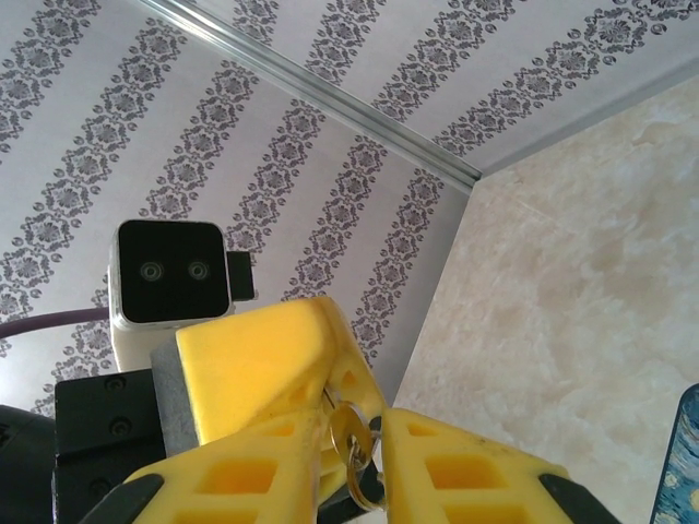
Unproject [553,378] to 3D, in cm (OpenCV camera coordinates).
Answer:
(20.5, 11.3, 43.1)

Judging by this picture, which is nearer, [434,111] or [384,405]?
[384,405]

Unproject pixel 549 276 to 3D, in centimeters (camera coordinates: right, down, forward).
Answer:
(23.5, 1.2, 50.2)

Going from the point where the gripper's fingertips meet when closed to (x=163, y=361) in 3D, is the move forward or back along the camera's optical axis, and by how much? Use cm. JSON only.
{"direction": "forward", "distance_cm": 2.6}

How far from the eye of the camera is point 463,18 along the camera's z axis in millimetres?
534

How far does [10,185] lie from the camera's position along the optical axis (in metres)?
0.636

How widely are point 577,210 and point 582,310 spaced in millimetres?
139

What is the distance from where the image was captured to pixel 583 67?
52.9 cm

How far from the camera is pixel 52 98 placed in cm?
66.3

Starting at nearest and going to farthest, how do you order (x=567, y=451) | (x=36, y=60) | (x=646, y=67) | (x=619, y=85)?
(x=567, y=451), (x=646, y=67), (x=619, y=85), (x=36, y=60)

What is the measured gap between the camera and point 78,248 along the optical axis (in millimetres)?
657

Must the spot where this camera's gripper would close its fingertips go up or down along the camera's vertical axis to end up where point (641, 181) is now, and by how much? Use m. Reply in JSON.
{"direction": "up", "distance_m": 0.123}

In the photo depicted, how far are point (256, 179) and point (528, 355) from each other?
51.8cm

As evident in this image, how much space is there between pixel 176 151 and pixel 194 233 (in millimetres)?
603

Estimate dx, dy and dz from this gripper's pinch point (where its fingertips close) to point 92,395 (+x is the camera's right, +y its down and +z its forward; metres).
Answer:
(-0.083, 0.006, 0.043)

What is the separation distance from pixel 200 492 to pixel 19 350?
0.734 meters

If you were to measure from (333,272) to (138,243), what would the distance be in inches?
24.19

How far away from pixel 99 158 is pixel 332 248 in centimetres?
40.5

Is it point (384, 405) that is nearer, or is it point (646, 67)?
point (384, 405)

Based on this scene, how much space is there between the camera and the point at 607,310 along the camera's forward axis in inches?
15.97

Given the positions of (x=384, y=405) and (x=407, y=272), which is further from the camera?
(x=407, y=272)

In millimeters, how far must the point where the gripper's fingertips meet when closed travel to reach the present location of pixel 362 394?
12

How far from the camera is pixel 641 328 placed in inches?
14.41

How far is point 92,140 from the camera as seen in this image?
0.675m

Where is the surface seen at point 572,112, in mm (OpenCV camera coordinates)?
(316, -218, 604)

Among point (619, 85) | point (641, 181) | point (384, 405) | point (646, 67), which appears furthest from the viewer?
point (619, 85)

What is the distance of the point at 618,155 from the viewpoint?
0.484 metres
